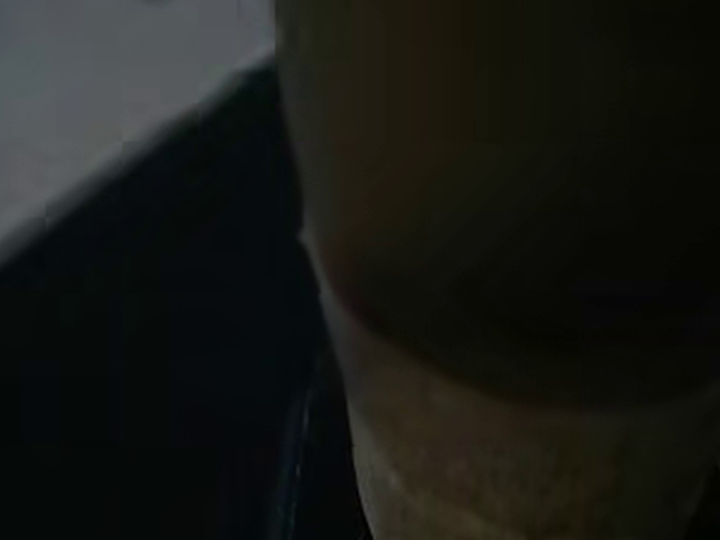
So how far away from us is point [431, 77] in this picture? 4.6 centimetres
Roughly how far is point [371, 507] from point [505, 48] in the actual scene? 3.4 centimetres
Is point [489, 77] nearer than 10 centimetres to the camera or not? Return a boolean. true
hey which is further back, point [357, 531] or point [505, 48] point [357, 531]
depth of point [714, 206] 4.9 centimetres
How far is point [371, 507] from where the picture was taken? 6.5 centimetres
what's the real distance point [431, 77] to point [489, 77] 0.3 centimetres
